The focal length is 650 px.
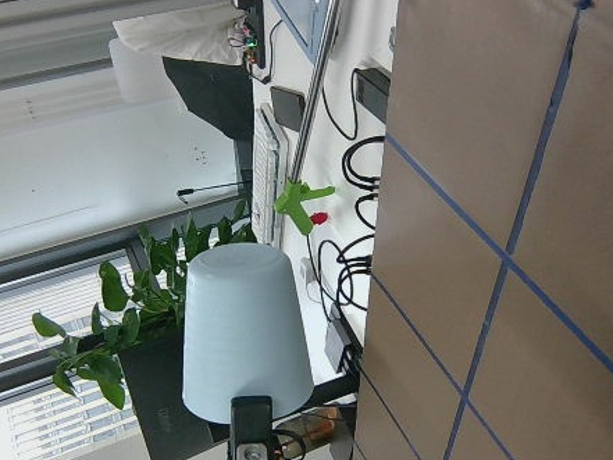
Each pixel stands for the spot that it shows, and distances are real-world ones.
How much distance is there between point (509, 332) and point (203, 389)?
0.407m

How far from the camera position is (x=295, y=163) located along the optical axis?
3.582 ft

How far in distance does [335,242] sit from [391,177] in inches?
17.80

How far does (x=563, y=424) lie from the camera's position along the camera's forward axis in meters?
0.619

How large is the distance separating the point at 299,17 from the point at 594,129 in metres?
0.649

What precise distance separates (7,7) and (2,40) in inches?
1.03

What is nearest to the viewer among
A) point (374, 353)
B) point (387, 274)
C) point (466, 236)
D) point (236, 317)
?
point (236, 317)

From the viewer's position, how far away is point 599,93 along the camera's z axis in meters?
0.471

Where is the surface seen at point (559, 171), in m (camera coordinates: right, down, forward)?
(0.207, -0.048, 0.531)

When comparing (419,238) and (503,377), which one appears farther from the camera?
(419,238)

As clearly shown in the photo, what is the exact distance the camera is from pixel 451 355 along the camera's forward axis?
2.595 feet

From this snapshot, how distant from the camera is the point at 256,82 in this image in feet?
4.667

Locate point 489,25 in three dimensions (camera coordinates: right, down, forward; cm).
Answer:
(15.6, -17.4, 55.9)

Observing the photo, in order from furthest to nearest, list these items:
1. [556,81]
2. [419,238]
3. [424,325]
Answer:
[424,325]
[419,238]
[556,81]

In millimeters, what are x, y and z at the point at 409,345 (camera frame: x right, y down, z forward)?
(144, 161, 896)

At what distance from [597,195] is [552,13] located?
142mm

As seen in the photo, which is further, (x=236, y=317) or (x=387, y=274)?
(x=387, y=274)

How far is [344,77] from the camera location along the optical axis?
3.300 ft

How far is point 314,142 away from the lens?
3.917 ft

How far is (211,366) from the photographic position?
0.348m

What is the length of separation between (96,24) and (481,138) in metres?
0.353

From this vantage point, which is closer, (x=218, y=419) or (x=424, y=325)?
(x=218, y=419)

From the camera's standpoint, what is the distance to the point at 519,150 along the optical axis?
1.869ft
